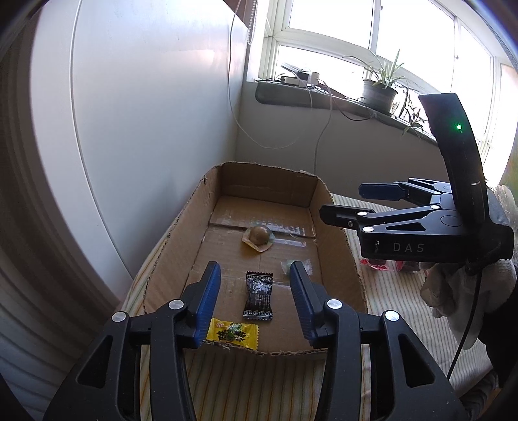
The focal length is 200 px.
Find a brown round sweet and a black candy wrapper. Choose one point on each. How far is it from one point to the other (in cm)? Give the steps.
Brown round sweet: at (259, 234), depth ≈ 25.5 cm
Black candy wrapper: at (259, 282), depth ≈ 19.7 cm
Gap in the image plane ≈ 4.5 cm
Depth gap = 25.5 - 19.7 = 5.8 cm
Total distance = √(gap in the image plane² + depth gap²) = √(4.5² + 5.8²) = 7.3 cm
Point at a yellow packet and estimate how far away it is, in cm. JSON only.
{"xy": [240, 334], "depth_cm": 15.4}
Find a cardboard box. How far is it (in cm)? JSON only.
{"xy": [236, 196], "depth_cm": 33.4}
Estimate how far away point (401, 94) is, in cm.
51.0
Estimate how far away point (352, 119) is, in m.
0.53
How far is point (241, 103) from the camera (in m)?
0.62
